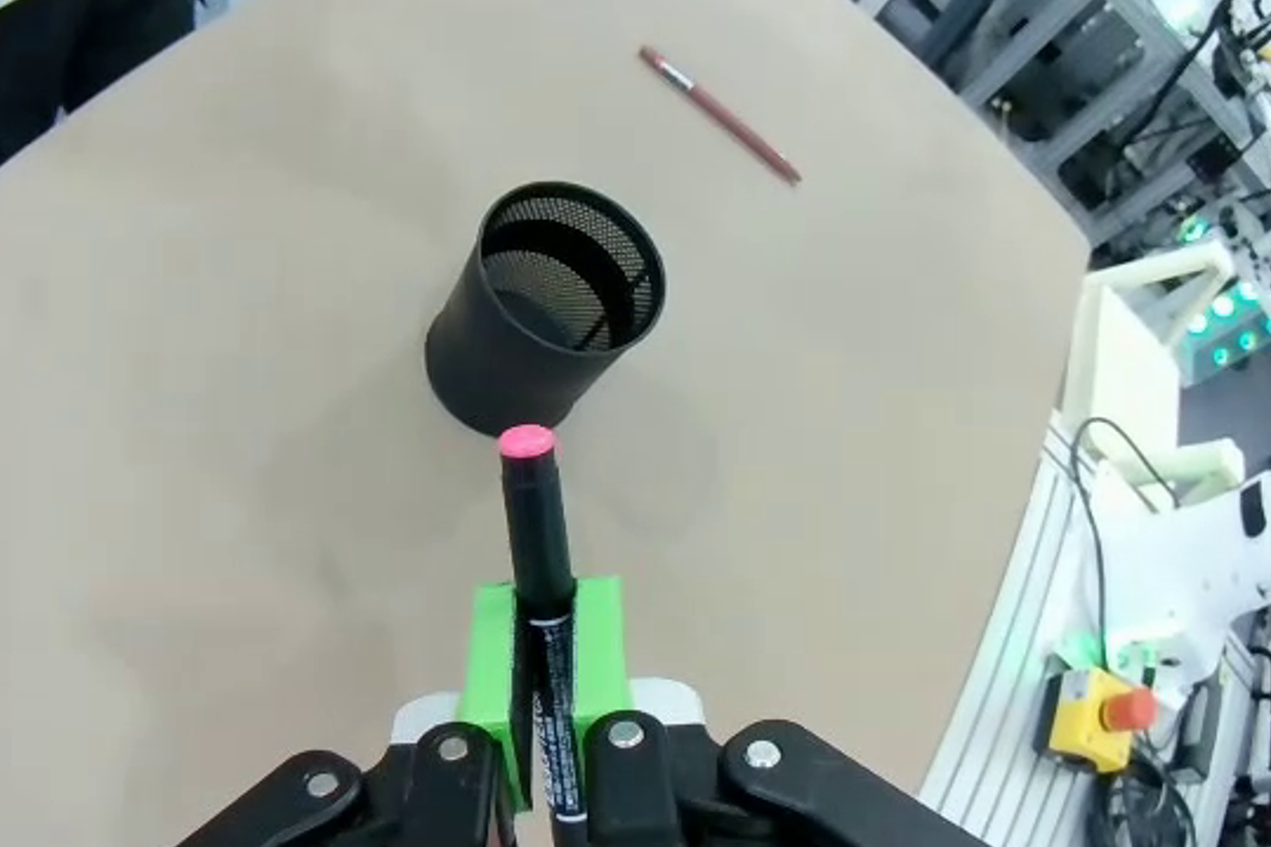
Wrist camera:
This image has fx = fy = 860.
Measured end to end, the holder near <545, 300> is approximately twelve centimetres.
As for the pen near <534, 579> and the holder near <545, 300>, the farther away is the holder.
